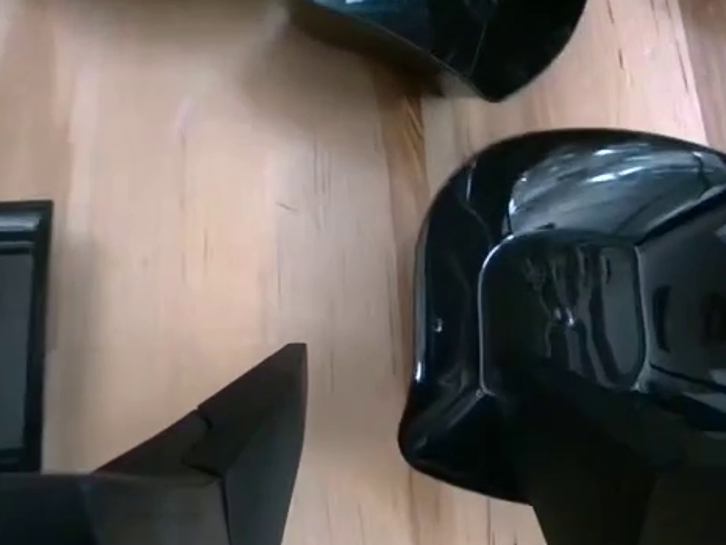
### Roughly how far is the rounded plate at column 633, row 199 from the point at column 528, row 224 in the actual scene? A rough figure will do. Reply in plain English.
Measured point to point, the rounded plate at column 633, row 199 and the point at column 528, row 224 are 1 in apart.

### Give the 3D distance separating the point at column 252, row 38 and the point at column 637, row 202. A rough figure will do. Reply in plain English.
The real-world distance between the point at column 252, row 38 and the point at column 637, row 202 is approximately 4 in.

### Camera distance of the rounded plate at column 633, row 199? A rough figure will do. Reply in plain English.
Looking through the camera, the rounded plate at column 633, row 199 is about 4 in away.

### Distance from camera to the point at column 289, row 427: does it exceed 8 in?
No

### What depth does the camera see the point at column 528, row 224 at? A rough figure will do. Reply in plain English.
The point at column 528, row 224 sits 4 in from the camera.

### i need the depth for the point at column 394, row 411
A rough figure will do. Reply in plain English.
The distance from the camera to the point at column 394, row 411 is 5 in.

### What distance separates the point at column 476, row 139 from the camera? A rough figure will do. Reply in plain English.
The range from the camera to the point at column 476, row 139 is 6 in.

